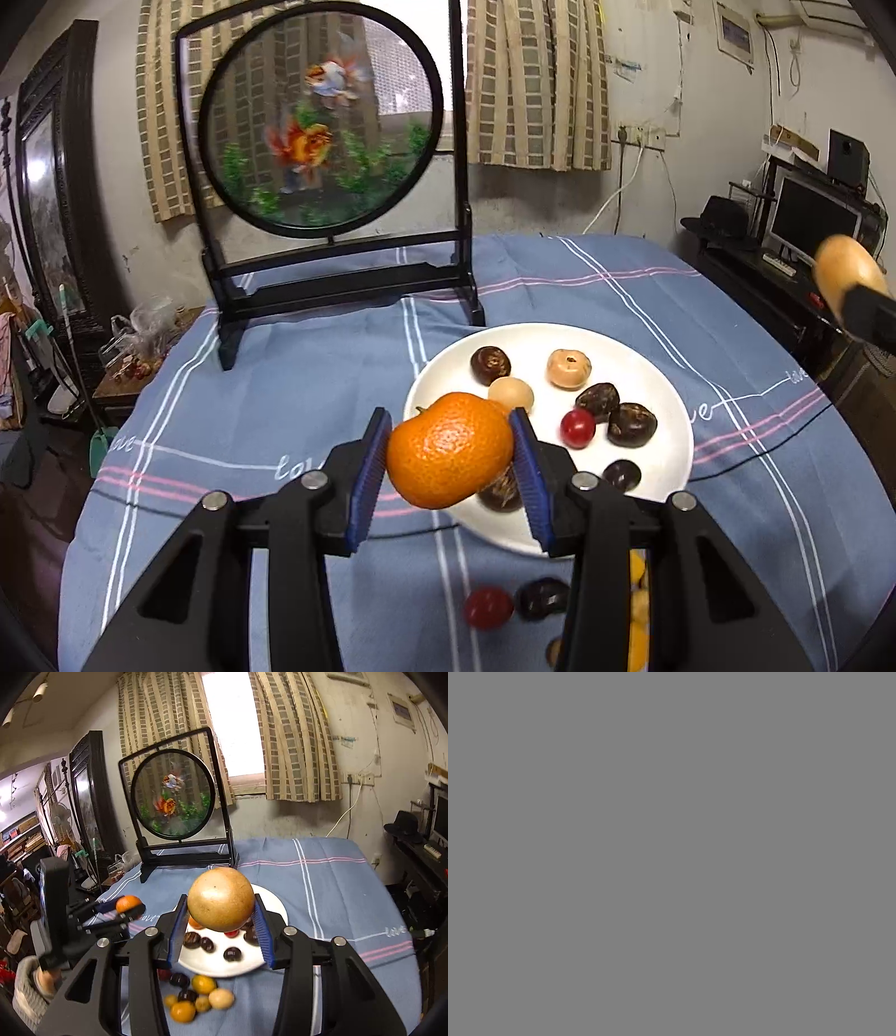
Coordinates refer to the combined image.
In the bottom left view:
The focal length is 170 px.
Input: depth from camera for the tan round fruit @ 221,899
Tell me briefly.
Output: The camera is separated from the tan round fruit @ 221,899 by 0.104m.
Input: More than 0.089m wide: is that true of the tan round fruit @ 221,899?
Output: no
